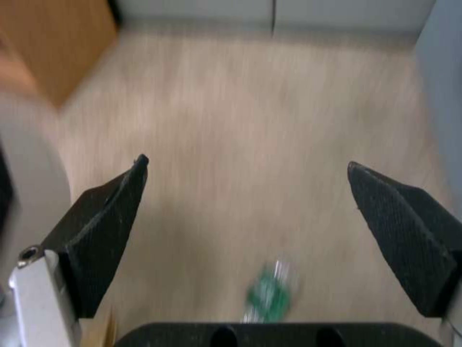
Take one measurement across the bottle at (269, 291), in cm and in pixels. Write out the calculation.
True size ~ 7.2 cm
Edge pixels: (248, 289), (292, 295)
Size in pixels = sqrt((292 - 248)**2 + (295 - 289)**2) = 44 px
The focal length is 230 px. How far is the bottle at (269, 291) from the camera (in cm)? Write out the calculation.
Distance from the camera = focal length * true size / size in pixels = 230 * 7.2 / 44 = 37.6 cm
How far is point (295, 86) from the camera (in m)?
0.611
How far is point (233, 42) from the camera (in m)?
0.724
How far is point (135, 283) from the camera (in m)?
0.409
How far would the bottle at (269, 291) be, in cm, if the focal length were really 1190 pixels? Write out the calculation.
Distance from the camera = focal length * true size / size in pixels = 1190 * 7.2 / 44 = 194.7 cm
